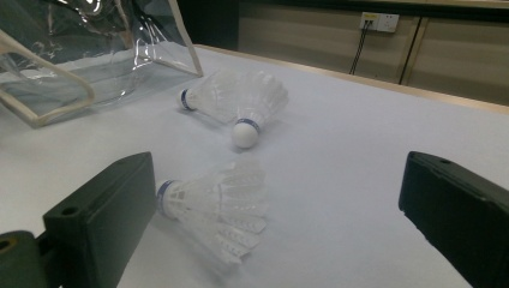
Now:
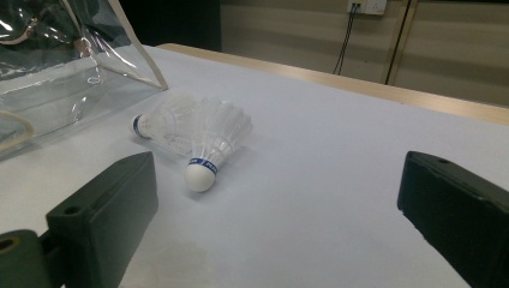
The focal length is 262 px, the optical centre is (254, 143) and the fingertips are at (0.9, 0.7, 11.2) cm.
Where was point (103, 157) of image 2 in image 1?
[155, 122]
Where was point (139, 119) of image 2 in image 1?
[187, 91]
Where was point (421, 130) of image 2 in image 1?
[435, 117]
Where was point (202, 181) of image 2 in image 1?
[248, 138]
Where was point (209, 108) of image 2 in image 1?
[254, 79]
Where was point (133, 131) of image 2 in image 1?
[180, 102]
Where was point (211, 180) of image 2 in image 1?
[255, 138]
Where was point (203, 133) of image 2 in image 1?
[248, 100]
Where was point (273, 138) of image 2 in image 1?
[302, 115]
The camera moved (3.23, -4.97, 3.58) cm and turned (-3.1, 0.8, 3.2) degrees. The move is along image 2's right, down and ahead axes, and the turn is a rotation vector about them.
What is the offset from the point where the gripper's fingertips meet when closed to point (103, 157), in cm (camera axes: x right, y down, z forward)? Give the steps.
In image 1: (155, 122)
Lens distortion: small
Corrected for the turn = (155, 122) rotated by (3.1, -0.8, -3.2) degrees = (149, 113)
Shift in x = 149 - 103 = 46 px
Pixels from centre = 149 - 254 = -105 px
Depth = (focal length × move right - pixels from centre × move ahead) / shift = (262 × 3.23 - (-105) × 3.58) / 46 = (846.26 - (-375.9)) / 46 = 1222.16 / 46 = 26.6 cm
Right of the camera ≈ -15.5 cm
Down from the camera ≈ 1.5 cm
Offset = (right, down, depth) - fingertips = (-15.5, 1.5, 26.6) - (0.9, 0.7, 11.2) = (-16.4, 0.8, 15.4) cm
Between the fingers? no
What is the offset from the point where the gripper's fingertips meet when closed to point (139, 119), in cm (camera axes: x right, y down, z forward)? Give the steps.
In image 1: (187, 91)
Lens distortion: small
Corrected for the turn = (187, 91) rotated by (3.1, -0.8, -3.2) degrees = (179, 80)
Shift in x = 179 - 139 = 40 px
Pixels from centre = 179 - 254 = -75 px
Depth = (focal length × move right - pixels from centre × move ahead) / shift = (262 × 3.23 - (-75) × 3.58) / 40 = (846.26 - (-268.5)) / 40 = 1114.76 / 40 = 27.9 cm
Right of the camera = (x - centre x) × depth / focal length = (139 - 254) × 27.9 / 262 = -12.2 cm
Down from the camera = (y - centre y) × depth / focal length = (119 - 143) × 27.9 / 262 = -2.6 cm
Offset = (right, down, depth) - fingertips = (-12.2, -2.6, 27.9) - (0.9, 0.7, 11.2) = (-13.1, -3.3, 16.7) cm
Between the fingers? no
